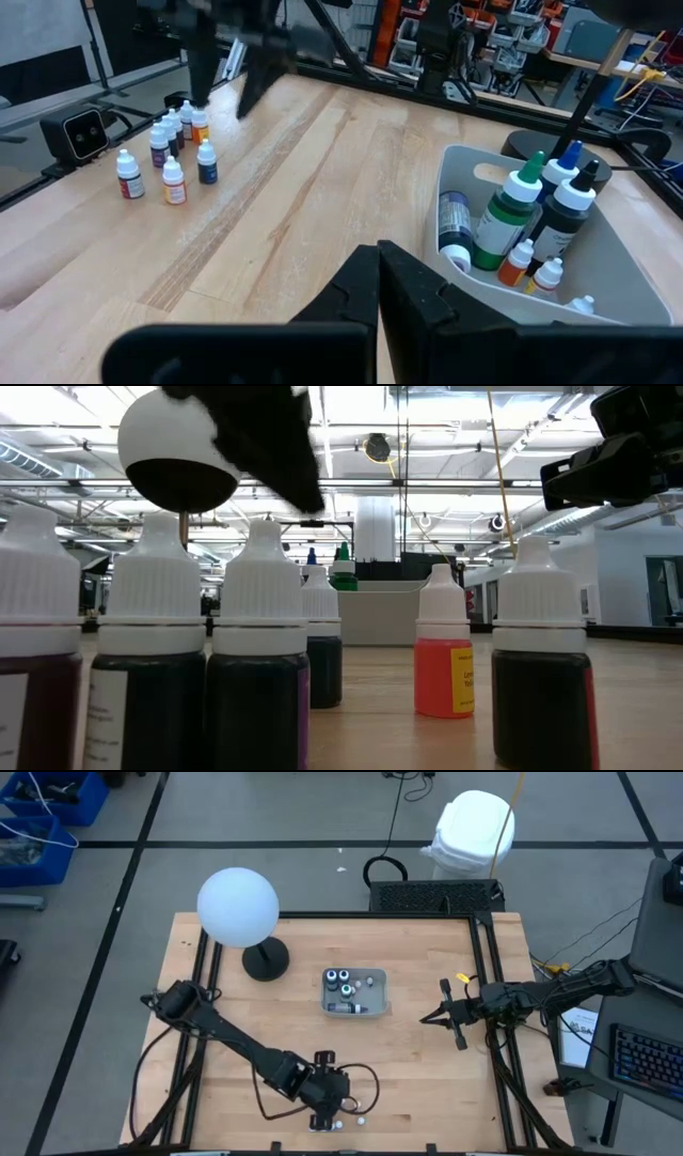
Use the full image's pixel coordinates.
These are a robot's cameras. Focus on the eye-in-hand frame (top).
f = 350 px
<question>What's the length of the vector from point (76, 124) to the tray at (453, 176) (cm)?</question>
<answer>about 38.8 centimeters</answer>
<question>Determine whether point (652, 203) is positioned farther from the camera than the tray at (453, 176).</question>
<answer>yes</answer>
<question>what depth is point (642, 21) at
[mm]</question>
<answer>about 394 millimeters</answer>
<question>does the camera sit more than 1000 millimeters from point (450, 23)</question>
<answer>no</answer>
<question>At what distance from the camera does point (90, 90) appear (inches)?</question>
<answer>about 85.0 inches</answer>
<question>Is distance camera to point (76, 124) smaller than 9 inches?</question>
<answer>no</answer>
